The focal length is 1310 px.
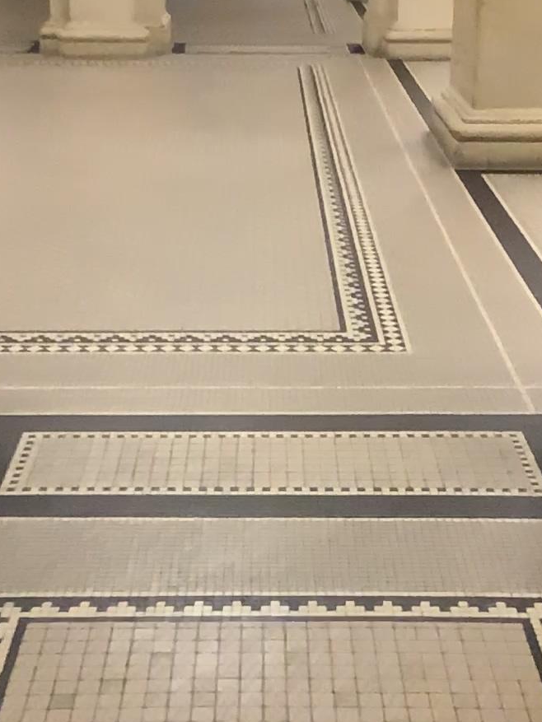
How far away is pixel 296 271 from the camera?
4.87 meters

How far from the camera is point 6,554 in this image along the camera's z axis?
9.65 ft

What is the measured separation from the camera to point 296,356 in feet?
13.6

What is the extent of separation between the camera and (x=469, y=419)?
145 inches

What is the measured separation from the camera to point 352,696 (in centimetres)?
246

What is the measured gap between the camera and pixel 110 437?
354cm

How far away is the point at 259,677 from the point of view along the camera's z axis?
2.52m

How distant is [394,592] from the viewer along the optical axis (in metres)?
2.81

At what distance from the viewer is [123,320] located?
4.42m
